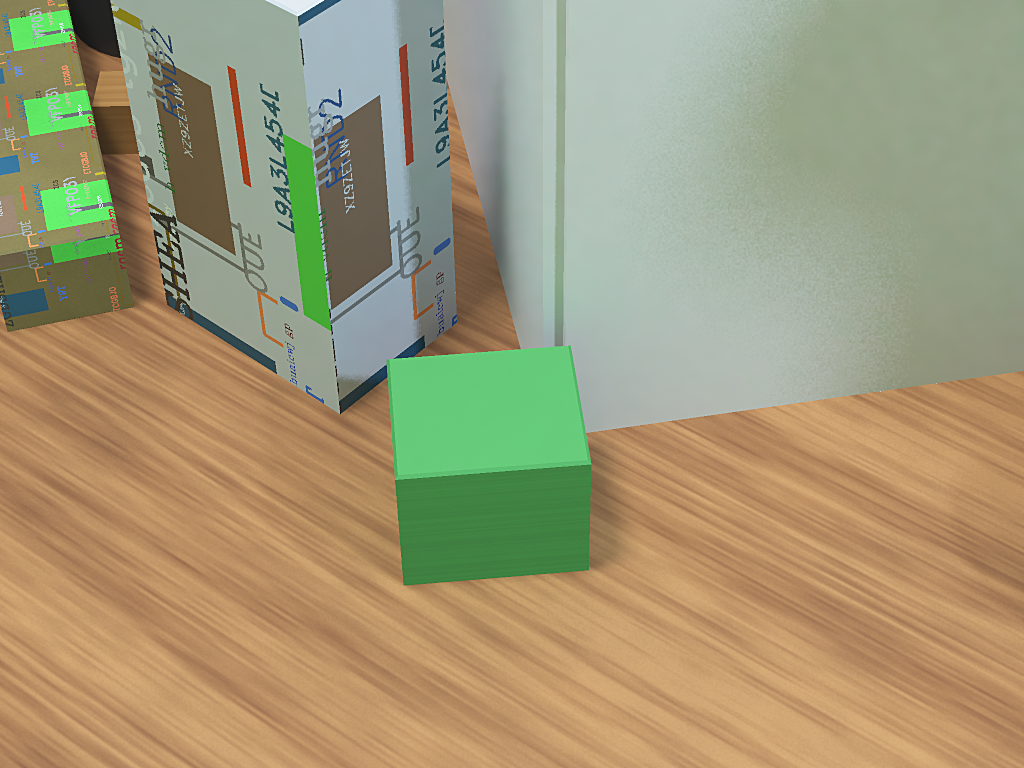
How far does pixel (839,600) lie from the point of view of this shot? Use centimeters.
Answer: Maybe 59.5 centimetres.
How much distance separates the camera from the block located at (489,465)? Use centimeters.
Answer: Looks like 56.8 centimetres.
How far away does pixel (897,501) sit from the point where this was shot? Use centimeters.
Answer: 62.4 centimetres.
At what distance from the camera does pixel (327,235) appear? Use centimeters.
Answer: 60.2 centimetres from the camera.
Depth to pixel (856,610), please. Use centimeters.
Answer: Pixel (856,610) sits about 59.2 centimetres away.
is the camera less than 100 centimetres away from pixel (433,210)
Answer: yes
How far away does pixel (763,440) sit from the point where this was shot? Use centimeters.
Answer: It's roughly 64.5 centimetres from the lens.
